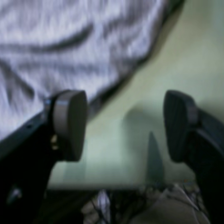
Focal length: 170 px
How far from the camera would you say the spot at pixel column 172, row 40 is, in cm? 15.0 centimetres
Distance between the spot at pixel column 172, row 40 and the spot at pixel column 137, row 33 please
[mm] 31 millimetres
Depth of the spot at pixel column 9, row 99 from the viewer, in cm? 17.4 centimetres
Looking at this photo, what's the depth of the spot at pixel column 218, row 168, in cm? 6.1 centimetres
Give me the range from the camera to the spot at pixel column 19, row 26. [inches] 7.2 inches
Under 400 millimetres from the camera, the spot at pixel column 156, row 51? yes
